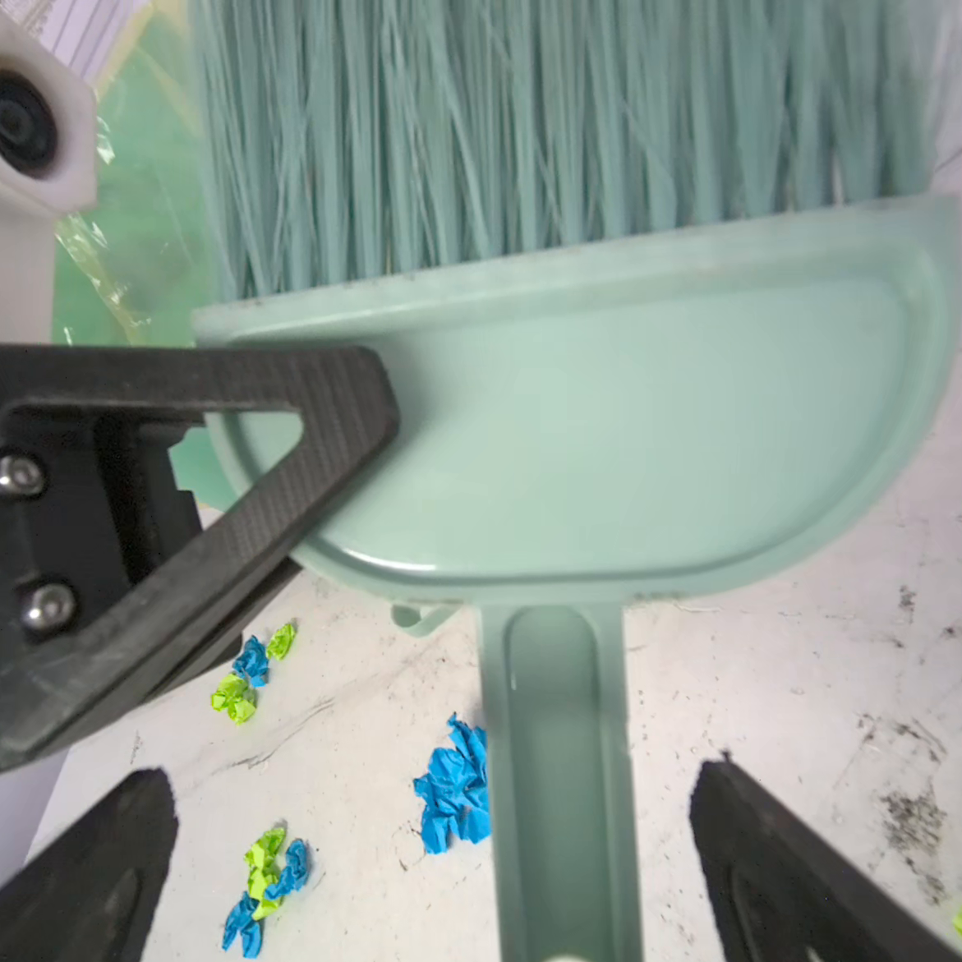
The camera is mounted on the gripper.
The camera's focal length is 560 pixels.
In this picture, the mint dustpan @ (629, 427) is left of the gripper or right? right
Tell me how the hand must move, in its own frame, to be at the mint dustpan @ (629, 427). right by 3.3 cm / up by 5.5 cm / forward by 1.8 cm
